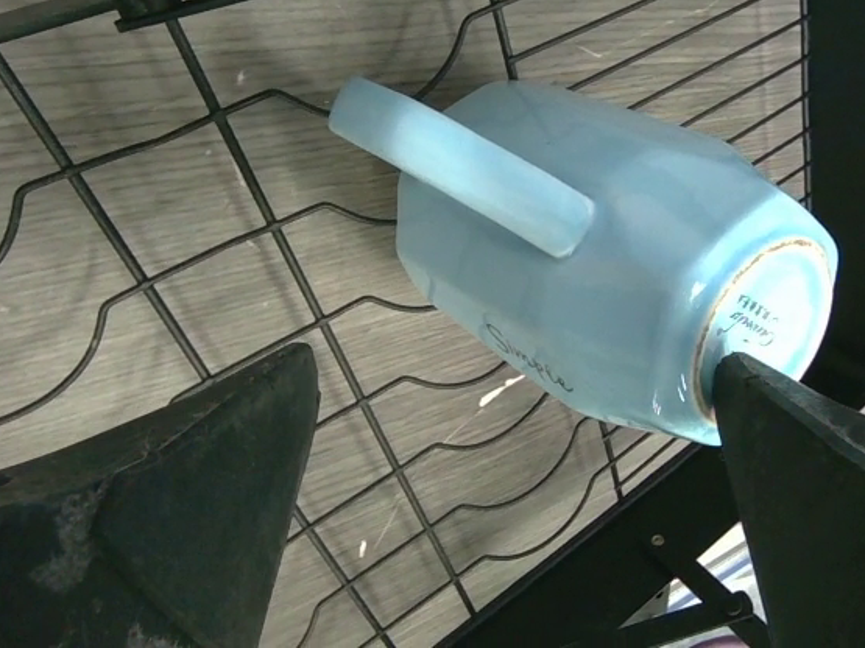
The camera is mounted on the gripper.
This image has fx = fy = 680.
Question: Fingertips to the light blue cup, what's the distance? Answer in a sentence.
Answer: The light blue cup lies roughly 33 mm from the fingertips.

